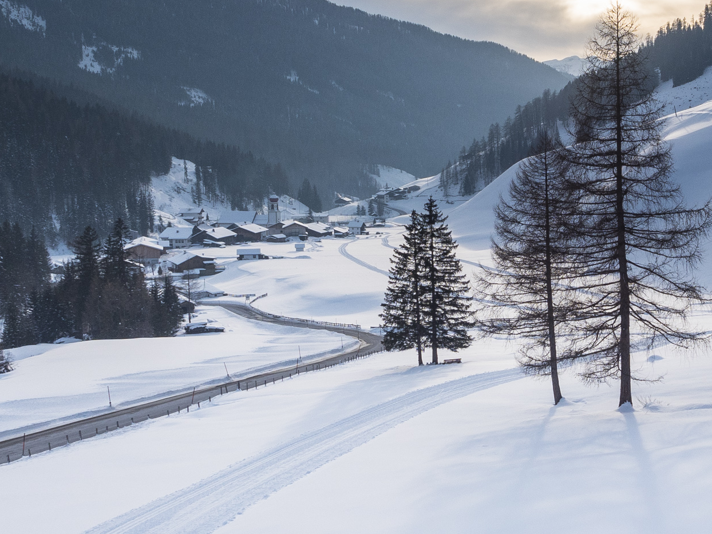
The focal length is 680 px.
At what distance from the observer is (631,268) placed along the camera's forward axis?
22166 mm

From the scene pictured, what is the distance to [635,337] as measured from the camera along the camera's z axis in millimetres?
35717

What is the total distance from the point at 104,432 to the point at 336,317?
163 ft

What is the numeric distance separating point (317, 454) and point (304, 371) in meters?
27.8

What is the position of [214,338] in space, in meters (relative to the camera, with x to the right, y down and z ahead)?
(-11.52, 6.47, 68.56)

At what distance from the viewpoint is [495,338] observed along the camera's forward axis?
55411mm

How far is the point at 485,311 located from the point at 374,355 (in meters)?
20.2

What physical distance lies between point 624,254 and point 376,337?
162 feet

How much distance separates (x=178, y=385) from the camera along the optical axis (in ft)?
159

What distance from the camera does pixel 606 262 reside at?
18.5 meters

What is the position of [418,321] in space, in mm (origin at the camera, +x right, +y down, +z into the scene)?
(4292, 3423, 42962)

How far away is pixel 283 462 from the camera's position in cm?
2158

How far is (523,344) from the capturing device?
160 feet

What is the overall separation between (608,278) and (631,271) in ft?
11.4

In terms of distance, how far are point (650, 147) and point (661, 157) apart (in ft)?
3.05

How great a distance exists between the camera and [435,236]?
42306mm

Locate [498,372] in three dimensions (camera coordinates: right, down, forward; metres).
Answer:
(7.66, 5.58, 35.03)

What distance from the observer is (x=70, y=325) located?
8553 centimetres
